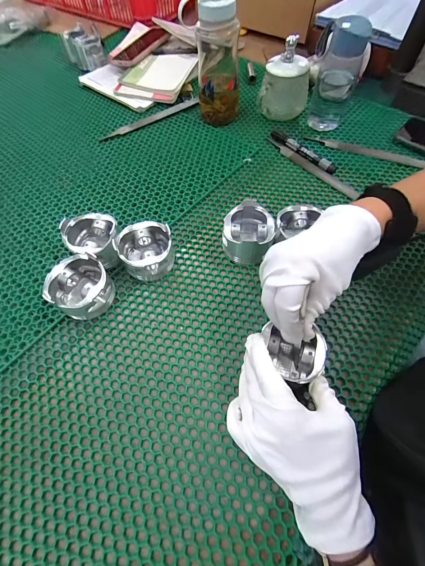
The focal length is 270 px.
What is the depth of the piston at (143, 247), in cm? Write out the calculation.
Opposite edges: (114, 249), (173, 249)
True size: about 8.2 cm
Size in the image = 173 - 114 = 59 px
Distance from the camera = focal length * true size / size in the image = 270 * 8.2 / 59 = 37.5 cm
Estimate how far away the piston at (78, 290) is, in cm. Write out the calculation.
Opposite edges: (42, 290), (115, 289)
True size: about 9.4 cm
Size in the image = sqrt((115 - 42)^2 + (290 - 289)^2) = 73 px
Distance from the camera = focal length * true size / size in the image = 270 * 9.4 / 73 = 34.8 cm
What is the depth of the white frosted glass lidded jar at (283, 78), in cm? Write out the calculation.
Opposite edges: (298, 35), (276, 121)
True size: about 16.8 cm
Size in the image = sqrt((298 - 276)^2 + (121 - 35)^2) = 89 px
Distance from the camera = focal length * true size / size in the image = 270 * 16.8 / 89 = 51.0 cm
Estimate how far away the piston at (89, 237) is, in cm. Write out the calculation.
Opposite edges: (58, 228), (117, 228)
True size: about 8.3 cm
Size in the image = 117 - 58 = 59 px
Distance from the camera = focal length * true size / size in the image = 270 * 8.3 / 59 = 38.0 cm
